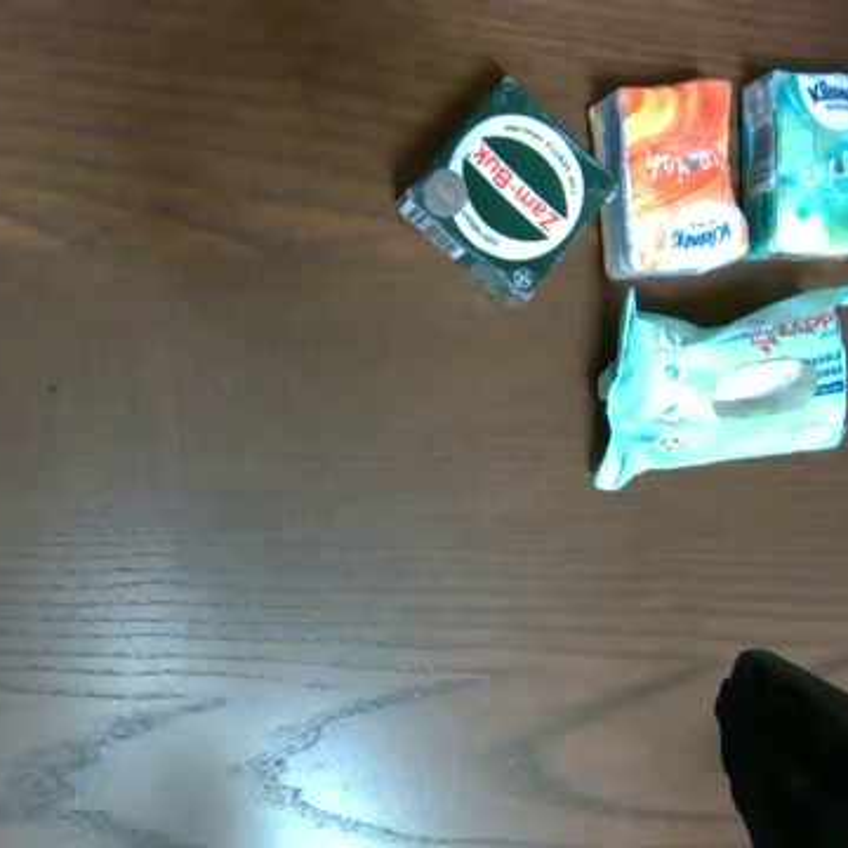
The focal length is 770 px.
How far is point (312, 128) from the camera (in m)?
0.308
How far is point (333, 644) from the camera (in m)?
0.322
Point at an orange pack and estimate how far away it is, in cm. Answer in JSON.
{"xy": [660, 128], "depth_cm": 29.9}
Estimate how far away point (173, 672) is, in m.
0.312
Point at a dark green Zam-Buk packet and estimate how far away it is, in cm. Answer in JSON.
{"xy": [514, 189], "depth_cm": 29.8}
